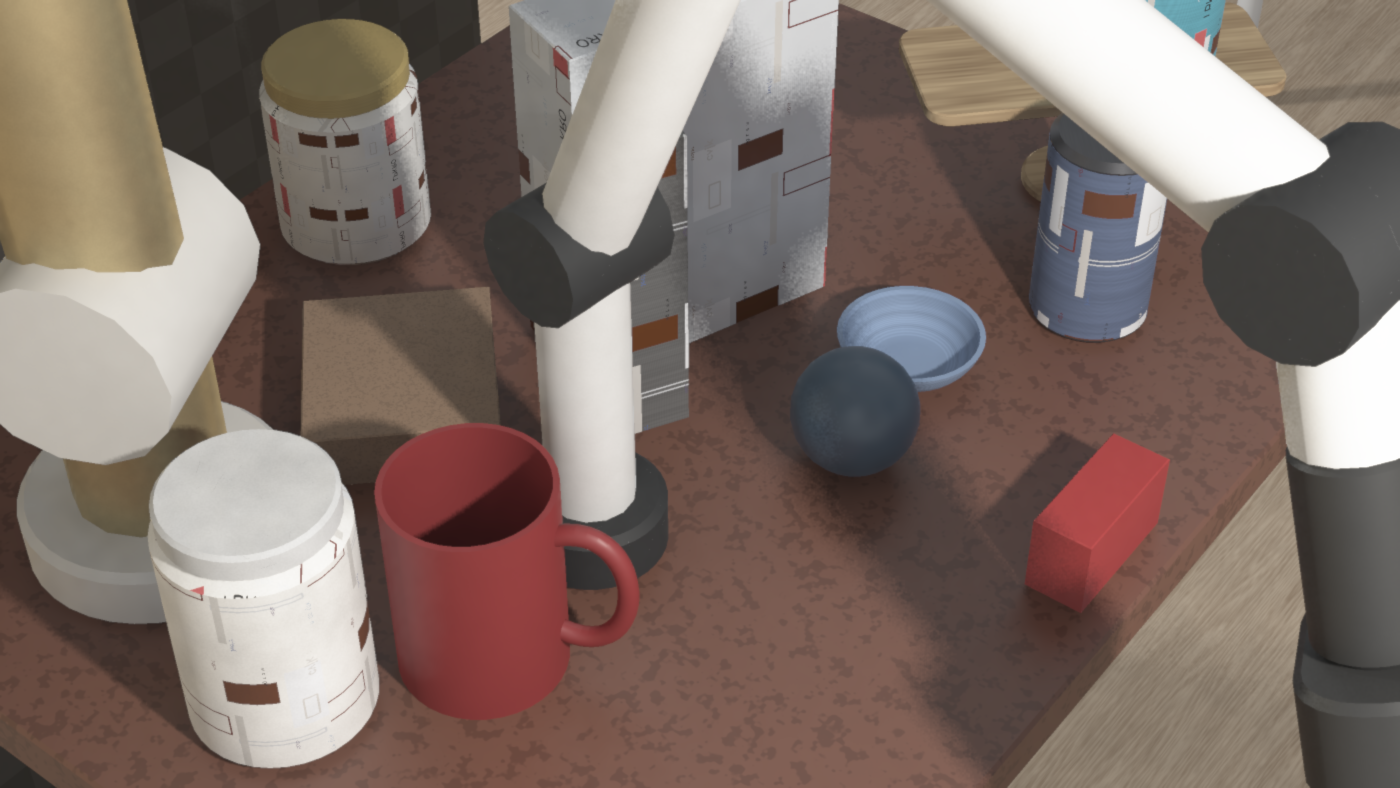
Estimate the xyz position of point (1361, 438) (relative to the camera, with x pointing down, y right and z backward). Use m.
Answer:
(0.014, 0.213, -0.711)

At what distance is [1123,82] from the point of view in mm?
704

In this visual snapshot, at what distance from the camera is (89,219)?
0.94 meters

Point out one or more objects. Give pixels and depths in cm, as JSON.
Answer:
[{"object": "ball", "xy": [855, 411], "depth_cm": 109.6}, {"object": "can", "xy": [1093, 240], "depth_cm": 116.9}]

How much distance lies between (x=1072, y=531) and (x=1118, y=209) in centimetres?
19.7

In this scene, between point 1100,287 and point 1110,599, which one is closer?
point 1110,599

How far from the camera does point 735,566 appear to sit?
1.09 metres

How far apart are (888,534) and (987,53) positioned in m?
0.32

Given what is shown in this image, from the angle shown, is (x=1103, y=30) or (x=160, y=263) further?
(x=160, y=263)

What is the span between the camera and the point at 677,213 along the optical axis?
1081 millimetres

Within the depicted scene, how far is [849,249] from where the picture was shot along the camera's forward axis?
1282 millimetres

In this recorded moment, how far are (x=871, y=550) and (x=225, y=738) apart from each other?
328 millimetres

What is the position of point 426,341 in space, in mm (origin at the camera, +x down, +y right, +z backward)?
(-28, -145, -1171)

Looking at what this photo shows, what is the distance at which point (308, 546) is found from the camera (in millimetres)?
922

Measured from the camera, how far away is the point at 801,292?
1.25 metres

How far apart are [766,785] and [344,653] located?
198mm

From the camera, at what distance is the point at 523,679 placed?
3.320ft

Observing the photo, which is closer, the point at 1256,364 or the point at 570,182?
the point at 570,182
